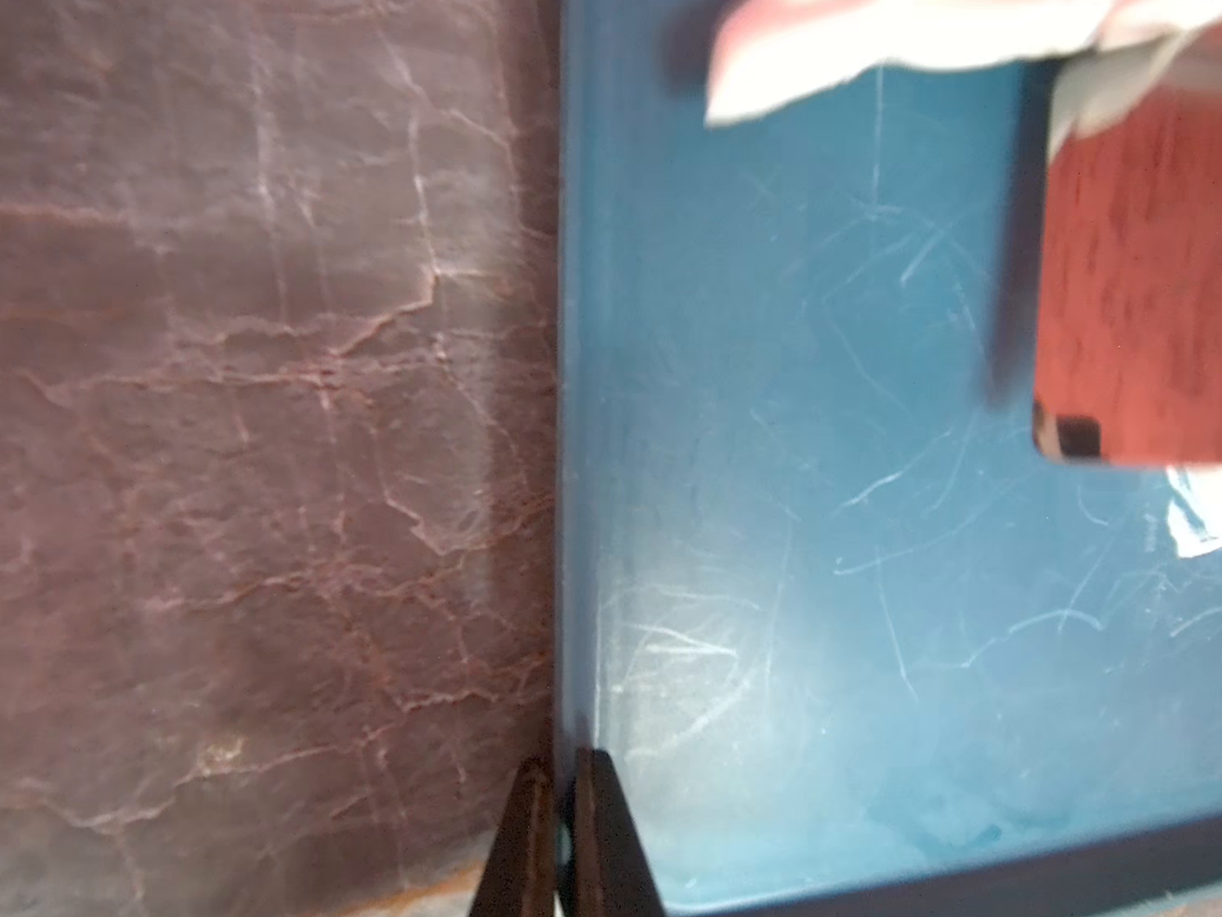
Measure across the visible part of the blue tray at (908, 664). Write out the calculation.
Real size ≈ 14.3 cm
Edge pixels: (958, 75), (958, 869)
Size in pixels = 869 − 75 = 794 px
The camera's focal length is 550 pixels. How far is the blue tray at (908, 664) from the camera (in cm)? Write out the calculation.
Depth = focal length × real size ÷ size in pixels = 550 × 14.3 ÷ 794 = 9.9 cm
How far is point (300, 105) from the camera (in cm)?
7.9
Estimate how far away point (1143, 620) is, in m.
0.12
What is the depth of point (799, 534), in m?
0.10
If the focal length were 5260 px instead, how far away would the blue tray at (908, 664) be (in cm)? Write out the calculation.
Depth = focal length × real size ÷ size in pixels = 5260 × 14.3 ÷ 794 = 94.7 cm
